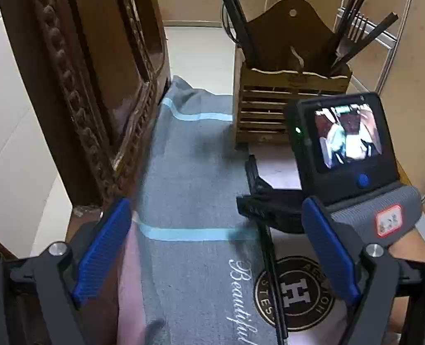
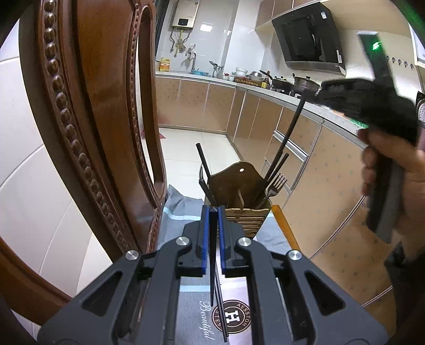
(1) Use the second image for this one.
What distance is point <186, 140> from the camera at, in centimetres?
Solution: 196.3 cm
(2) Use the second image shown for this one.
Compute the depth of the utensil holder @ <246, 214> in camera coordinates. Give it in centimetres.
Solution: 34.1 cm
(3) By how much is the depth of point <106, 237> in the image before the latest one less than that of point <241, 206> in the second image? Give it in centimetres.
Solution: 23.7 cm
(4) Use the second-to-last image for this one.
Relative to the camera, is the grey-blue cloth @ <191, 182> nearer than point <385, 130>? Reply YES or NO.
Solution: NO
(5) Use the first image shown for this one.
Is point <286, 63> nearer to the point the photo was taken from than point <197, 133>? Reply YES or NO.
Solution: YES
